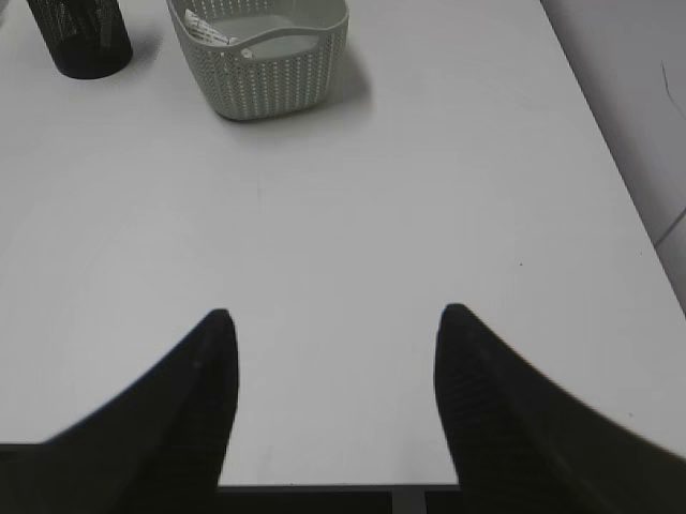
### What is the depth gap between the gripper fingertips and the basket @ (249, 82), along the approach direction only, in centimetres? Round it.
Roughly 37 cm ahead of the tips.

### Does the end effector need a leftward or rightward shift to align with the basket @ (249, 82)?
Left, I think.

